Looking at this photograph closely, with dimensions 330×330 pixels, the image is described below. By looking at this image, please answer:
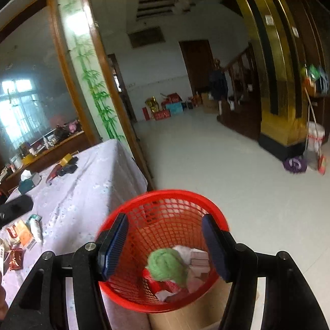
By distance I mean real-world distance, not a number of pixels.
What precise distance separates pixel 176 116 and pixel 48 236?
3857 millimetres

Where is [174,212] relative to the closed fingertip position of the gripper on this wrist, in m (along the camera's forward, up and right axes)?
(0.157, -0.044, 0.016)

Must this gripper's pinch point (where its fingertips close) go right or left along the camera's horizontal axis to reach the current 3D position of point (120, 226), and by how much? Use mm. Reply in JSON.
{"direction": "left", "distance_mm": 30}

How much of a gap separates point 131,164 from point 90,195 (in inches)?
16.74

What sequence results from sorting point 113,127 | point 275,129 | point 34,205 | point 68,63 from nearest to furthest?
1. point 34,205
2. point 68,63
3. point 113,127
4. point 275,129

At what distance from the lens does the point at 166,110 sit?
394.1 cm

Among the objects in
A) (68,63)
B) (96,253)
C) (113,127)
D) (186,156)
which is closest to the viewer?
(96,253)

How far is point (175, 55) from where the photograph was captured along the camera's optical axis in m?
3.68

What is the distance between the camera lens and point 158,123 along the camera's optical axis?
11.770ft

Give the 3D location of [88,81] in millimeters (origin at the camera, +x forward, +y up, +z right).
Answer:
(911, 609, -547)

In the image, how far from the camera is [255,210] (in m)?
1.03

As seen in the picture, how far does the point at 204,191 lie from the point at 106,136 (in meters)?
0.97

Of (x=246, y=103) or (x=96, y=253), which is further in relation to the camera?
(x=246, y=103)

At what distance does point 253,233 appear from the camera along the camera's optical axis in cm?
88.7

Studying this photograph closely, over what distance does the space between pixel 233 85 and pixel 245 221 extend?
246.5cm

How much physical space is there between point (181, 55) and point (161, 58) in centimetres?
58.3

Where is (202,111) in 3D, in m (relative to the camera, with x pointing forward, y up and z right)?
(3.637, 1.346, 0.935)

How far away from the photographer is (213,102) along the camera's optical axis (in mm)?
3085

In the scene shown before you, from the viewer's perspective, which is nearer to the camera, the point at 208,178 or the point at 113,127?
the point at 113,127

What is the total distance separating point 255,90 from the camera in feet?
7.59

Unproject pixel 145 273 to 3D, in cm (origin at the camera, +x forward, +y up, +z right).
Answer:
(23.7, -20.0, -3.7)

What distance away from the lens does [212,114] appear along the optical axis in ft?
10.71

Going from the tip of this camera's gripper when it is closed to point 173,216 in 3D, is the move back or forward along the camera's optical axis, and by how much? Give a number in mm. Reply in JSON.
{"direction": "forward", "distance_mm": 158}

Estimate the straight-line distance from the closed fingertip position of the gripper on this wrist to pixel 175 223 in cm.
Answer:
17.2

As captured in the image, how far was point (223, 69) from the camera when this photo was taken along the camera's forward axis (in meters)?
2.25

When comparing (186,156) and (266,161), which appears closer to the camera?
(266,161)

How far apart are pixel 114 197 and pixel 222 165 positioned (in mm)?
1470
